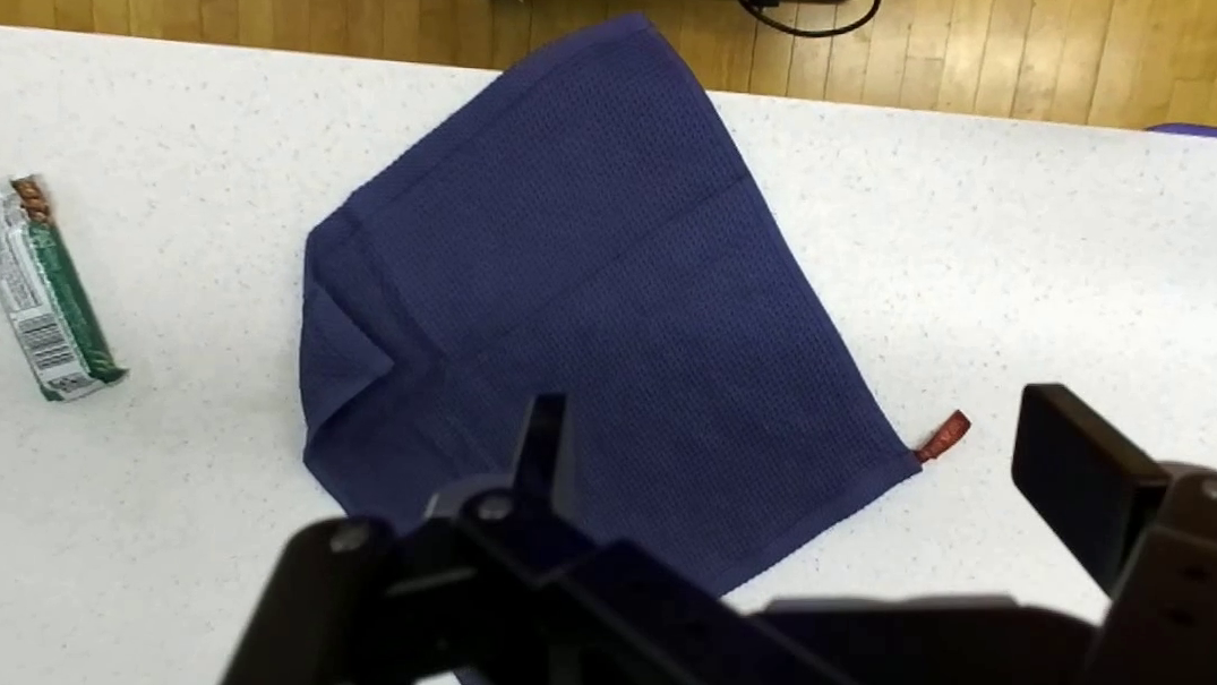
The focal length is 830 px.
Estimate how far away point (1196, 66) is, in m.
1.226
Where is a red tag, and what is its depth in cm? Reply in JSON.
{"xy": [943, 437], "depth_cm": 51.4}
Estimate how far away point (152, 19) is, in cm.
133.3
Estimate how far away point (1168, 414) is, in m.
0.508
